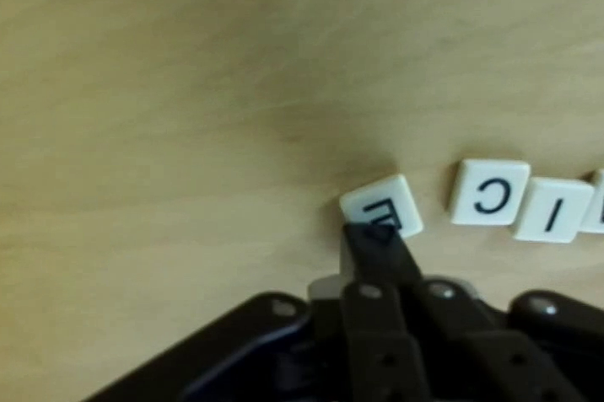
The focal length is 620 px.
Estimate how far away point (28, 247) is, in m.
0.17
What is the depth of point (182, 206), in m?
0.17
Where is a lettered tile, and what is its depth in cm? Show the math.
Position in the image: (492, 179)
Edges: (454, 191), (523, 193)
Size in the image = sqrt((523 - 454)^2 + (193 - 191)^2) = 69 px
True size ≈ 1.9 cm
Distance from the camera = focal length * true size / size in the image = 620 * 1.9 / 69 = 17.1 cm
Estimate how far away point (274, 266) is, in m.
0.18
